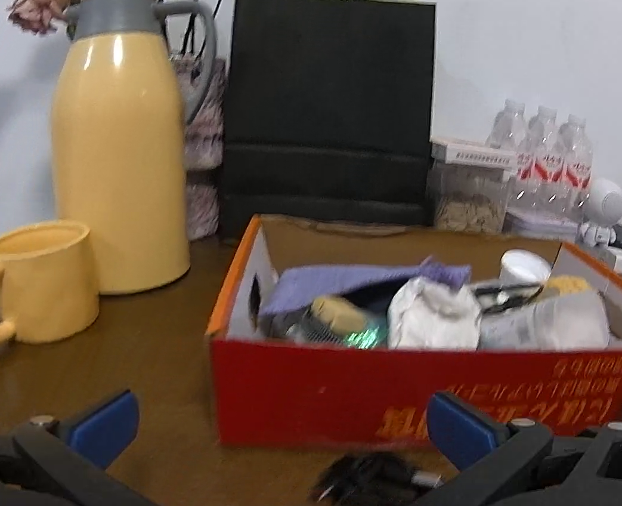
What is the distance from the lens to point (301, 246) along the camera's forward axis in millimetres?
425

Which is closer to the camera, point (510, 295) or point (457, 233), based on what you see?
point (510, 295)

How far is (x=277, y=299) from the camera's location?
0.31 m

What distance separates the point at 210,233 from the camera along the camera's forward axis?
1.913 ft

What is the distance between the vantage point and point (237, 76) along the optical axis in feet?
1.68

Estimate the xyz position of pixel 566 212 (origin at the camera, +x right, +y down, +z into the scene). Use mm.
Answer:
(421, -73, 643)

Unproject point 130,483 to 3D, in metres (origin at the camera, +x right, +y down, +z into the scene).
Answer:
(-0.093, 0.118, 0.192)

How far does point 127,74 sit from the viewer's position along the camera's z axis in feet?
1.17

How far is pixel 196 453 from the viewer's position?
22.0 centimetres

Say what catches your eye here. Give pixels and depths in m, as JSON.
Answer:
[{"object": "bench", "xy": [164, 336], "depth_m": 0.336}, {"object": "white cap", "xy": [525, 268], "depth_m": 0.316}, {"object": "white crumpled bag", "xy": [433, 315], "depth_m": 0.268}, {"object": "red box", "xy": [403, 396], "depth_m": 0.212}, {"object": "black paper bag", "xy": [328, 110], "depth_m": 0.527}, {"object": "tall yellow flask", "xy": [120, 139], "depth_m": 0.363}]

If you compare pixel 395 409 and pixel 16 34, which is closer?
pixel 395 409

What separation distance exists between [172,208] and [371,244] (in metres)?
0.20

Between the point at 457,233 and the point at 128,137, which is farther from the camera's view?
the point at 457,233

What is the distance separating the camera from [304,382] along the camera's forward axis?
0.21 meters

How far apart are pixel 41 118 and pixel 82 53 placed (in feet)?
1.13

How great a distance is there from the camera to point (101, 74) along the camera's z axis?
34.6 centimetres

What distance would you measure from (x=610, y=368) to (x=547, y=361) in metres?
0.05

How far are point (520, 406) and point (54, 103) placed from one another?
0.45m
